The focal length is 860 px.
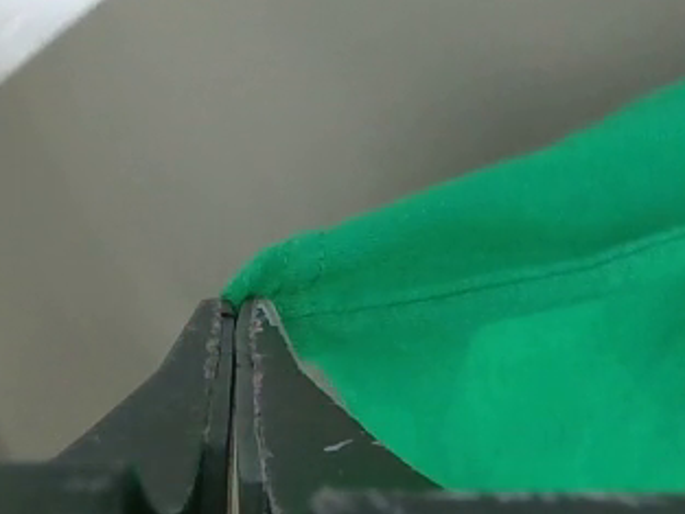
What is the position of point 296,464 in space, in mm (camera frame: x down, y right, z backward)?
(19, -4, -81)

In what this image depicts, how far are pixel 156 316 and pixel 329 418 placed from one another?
221 millimetres

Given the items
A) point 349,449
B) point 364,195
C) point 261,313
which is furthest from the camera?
point 364,195

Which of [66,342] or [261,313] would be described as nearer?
[261,313]

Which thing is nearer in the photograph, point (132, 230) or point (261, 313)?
point (261, 313)

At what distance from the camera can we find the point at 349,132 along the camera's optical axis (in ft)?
0.966

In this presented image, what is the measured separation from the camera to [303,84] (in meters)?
0.299

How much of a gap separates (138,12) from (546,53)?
149 mm

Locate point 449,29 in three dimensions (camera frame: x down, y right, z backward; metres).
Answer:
(-0.076, 0.035, -0.289)

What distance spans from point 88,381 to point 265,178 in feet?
0.328

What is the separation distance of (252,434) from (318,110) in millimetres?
219

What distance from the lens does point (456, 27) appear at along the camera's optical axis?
0.289 meters

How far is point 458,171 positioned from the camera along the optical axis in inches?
11.25

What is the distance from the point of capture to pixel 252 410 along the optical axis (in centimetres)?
9.6

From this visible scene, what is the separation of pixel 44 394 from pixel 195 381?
0.232m

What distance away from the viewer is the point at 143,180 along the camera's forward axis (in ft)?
1.019

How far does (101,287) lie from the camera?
12.25 inches

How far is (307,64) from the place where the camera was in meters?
0.299

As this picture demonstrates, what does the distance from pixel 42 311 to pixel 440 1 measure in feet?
0.603

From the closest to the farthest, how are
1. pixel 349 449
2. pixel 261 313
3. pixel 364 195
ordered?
pixel 349 449
pixel 261 313
pixel 364 195

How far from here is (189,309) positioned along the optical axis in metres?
0.303

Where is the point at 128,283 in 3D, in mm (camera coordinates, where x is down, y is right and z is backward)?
(10, -79, -309)
